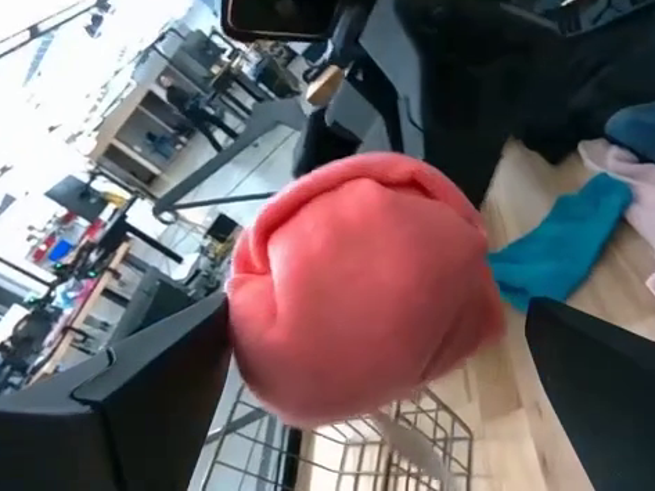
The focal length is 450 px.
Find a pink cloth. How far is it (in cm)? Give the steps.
Pixel: (366, 275)
Edge pixels: (229, 320), (486, 250)
Span in pixels = √((486 - 229)² + (320 - 250)²) = 266 px
True span ≈ 5.9 cm
Distance = focal length · true span / span in pixels = 450 · 5.9 / 266 = 10.0 cm
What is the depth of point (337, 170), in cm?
10.2
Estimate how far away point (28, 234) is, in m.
4.129
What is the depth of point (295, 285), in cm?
9.3
